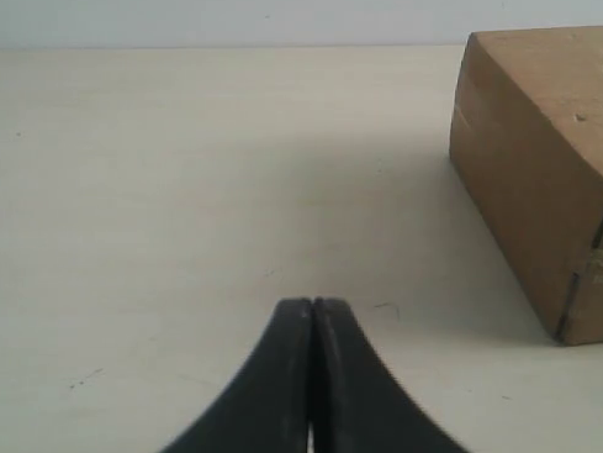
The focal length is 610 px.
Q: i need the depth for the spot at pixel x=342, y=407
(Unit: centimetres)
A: 8.0 centimeters.
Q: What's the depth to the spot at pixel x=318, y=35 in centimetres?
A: 64.9 centimeters.
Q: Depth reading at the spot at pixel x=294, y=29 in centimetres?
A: 64.3 centimeters.
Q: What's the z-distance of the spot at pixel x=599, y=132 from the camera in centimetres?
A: 30.6 centimeters.
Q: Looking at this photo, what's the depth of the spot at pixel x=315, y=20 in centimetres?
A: 63.8 centimeters.
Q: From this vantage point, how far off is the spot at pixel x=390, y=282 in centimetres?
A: 37.2 centimeters.
